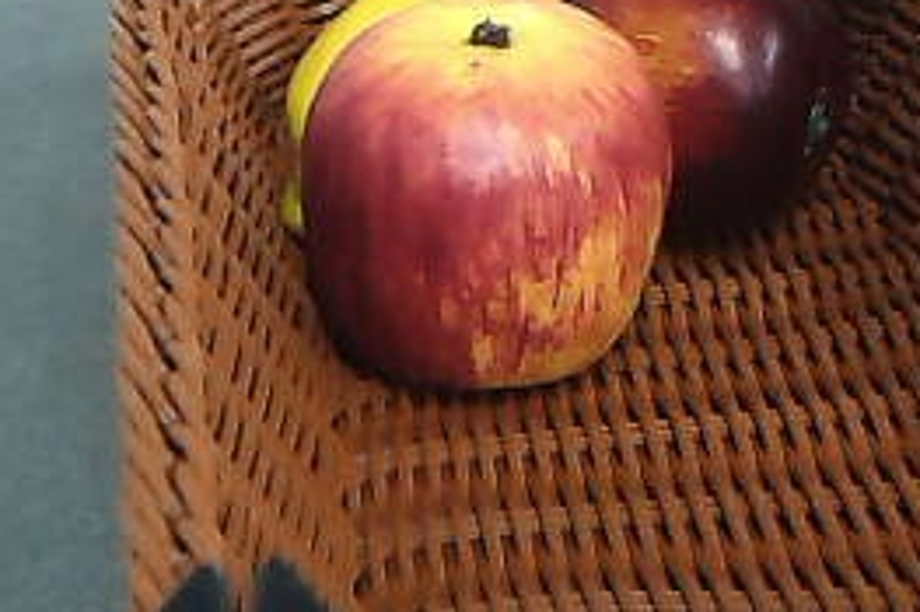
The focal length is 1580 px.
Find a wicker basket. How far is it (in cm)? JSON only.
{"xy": [904, 585], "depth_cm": 26.4}
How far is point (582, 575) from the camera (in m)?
0.272
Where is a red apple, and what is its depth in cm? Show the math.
Location: (484, 141)
Edges: (306, 192), (666, 192)
Span in the image = 666 - 306 = 360 px
True span: about 6.6 cm
Depth = focal length * true span / span in the image = 1580 * 6.6 / 360 = 29.0 cm
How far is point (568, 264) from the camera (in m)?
0.279
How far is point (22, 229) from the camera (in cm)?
39.5
